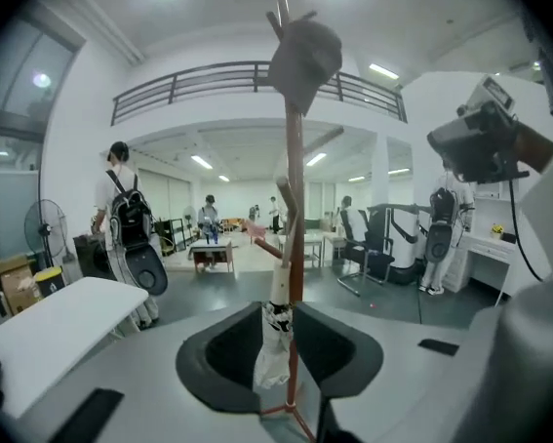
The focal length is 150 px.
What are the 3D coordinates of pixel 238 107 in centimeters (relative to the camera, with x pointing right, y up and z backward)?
(-55.3, 166.9, -183.1)

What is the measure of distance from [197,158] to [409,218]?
4160 millimetres

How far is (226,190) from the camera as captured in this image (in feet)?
17.670

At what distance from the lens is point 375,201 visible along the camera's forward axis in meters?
2.167

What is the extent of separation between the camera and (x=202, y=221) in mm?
2750

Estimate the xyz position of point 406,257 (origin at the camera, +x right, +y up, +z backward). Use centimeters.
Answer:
(163.2, -42.8, -145.4)

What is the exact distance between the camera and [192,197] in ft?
17.414

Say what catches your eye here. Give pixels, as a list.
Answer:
- umbrella [273, 347]
- rack pole [295, 215]

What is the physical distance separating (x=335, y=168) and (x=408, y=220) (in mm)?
3363

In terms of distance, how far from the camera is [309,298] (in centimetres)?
162.7

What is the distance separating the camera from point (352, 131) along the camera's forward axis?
2149 mm

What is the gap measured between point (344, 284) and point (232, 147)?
12.288 ft

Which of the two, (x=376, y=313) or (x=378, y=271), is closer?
(x=376, y=313)

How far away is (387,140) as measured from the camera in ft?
7.170

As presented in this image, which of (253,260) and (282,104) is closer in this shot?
(282,104)

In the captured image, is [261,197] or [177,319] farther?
[261,197]

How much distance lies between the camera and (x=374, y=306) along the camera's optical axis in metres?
1.260

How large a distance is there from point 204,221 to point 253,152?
2.361 meters
